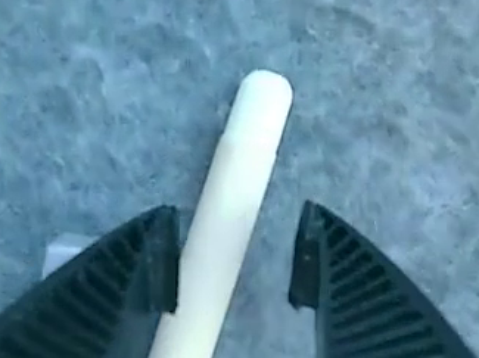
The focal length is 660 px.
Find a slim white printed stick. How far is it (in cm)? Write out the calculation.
Location: (245, 156)
Edges: (182, 256), (238, 274)
Size in the image = sqrt((238 - 182)^2 + (274 - 256)^2) = 59 px
Real size: about 1.2 cm
Depth = focal length * real size / size in the image = 660 * 1.2 / 59 = 13.4 cm
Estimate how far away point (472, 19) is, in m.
0.141
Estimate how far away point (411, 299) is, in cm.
10.0
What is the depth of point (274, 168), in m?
0.140
